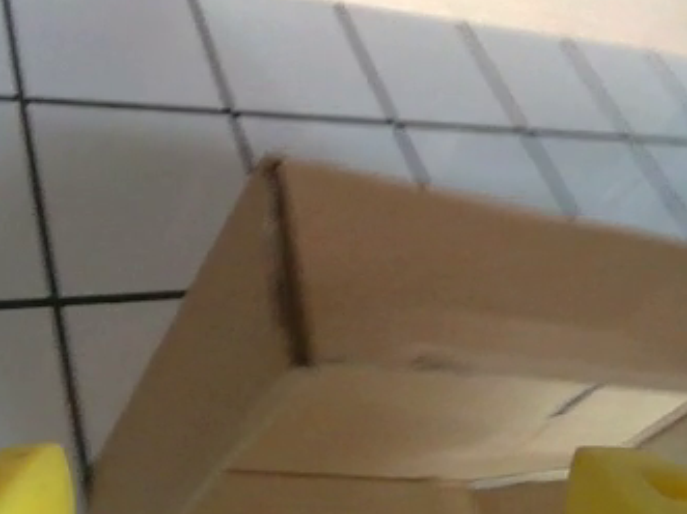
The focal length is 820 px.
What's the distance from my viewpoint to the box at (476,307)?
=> About 16.3 cm.
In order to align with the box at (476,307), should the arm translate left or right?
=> Right.
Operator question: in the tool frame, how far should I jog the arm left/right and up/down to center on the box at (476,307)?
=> Right: 3.2 cm; down: 2.2 cm.
